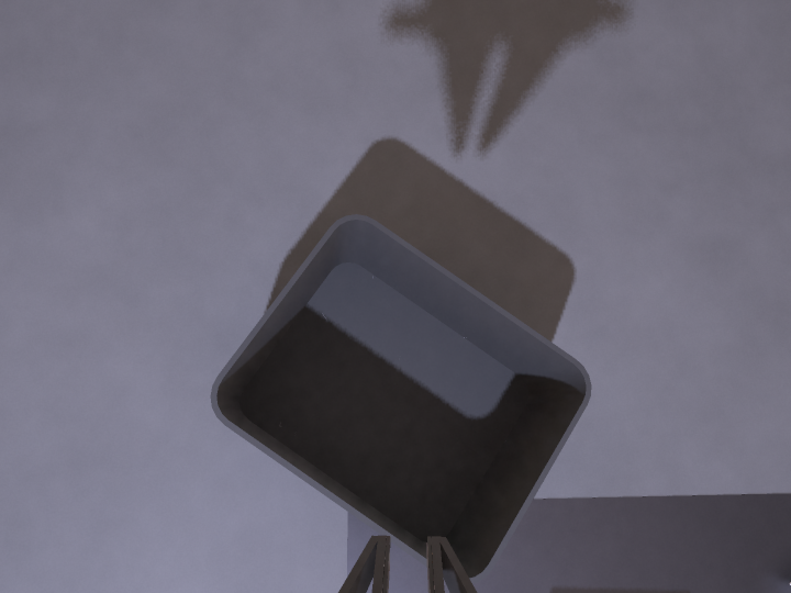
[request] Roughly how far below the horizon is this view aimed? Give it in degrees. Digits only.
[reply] 77
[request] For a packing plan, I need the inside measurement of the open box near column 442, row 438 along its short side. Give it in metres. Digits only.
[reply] 0.103
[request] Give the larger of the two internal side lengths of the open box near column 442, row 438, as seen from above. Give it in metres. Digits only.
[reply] 0.132
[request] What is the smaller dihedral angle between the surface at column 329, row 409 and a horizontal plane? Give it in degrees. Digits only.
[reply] 0
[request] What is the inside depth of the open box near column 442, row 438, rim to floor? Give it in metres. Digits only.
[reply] 0.075
